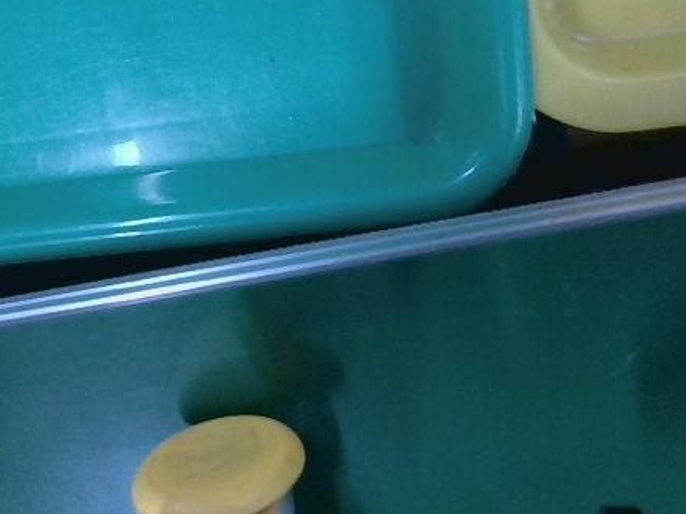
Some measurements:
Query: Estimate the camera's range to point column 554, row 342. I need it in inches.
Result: 6.6 in.
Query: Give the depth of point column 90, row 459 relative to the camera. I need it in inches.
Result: 7.1 in.
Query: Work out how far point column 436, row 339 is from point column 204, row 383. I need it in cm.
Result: 5.6 cm.
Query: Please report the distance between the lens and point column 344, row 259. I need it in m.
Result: 0.167 m.
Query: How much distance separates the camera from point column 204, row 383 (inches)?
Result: 6.9 in.
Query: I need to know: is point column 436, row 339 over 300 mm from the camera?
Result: No.
